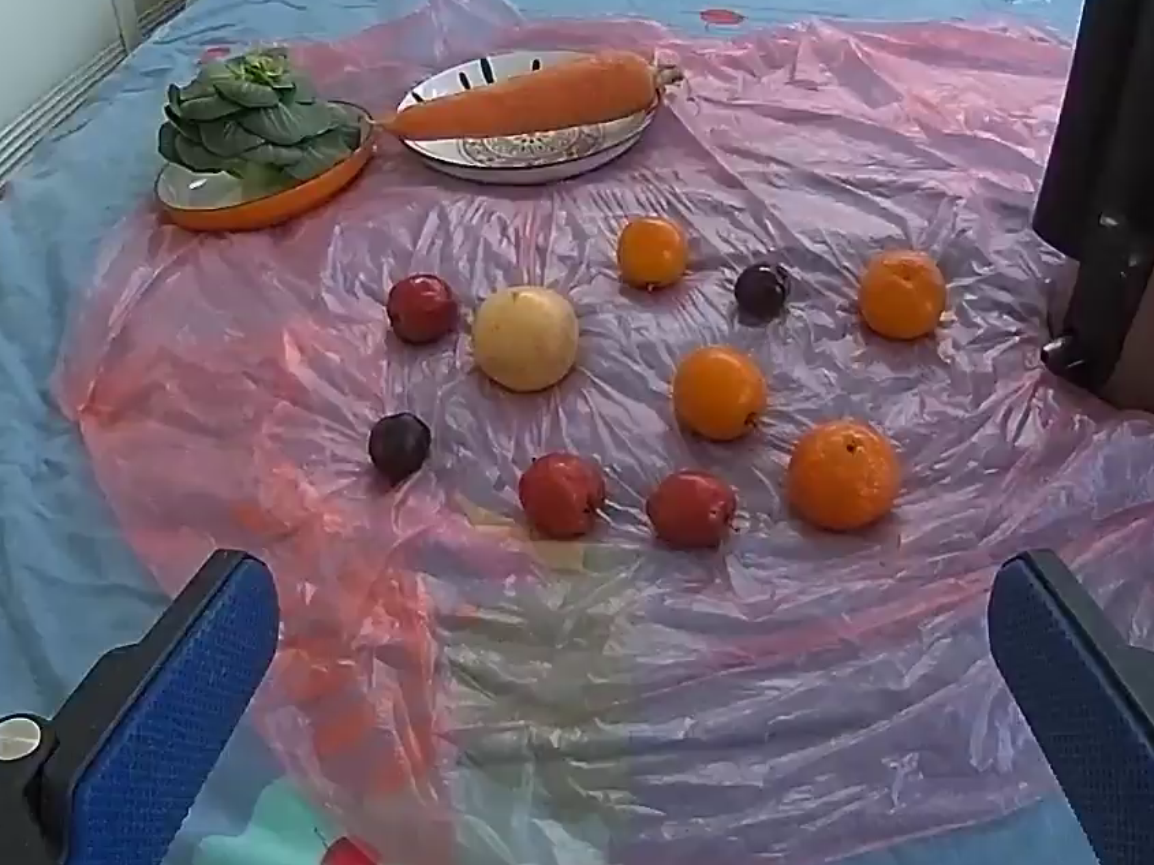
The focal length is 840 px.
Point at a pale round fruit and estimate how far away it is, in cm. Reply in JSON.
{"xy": [527, 325], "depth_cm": 38.3}
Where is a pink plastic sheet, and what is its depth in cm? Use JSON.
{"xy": [551, 727], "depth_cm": 25.8}
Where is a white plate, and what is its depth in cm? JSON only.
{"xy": [527, 159], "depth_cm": 55.4}
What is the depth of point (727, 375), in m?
0.359
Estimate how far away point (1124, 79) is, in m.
0.262
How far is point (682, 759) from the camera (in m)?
0.246
